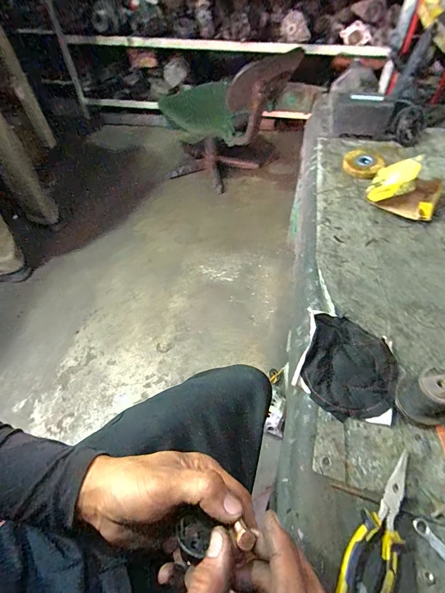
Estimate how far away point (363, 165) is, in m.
0.82
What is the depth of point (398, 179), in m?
0.74
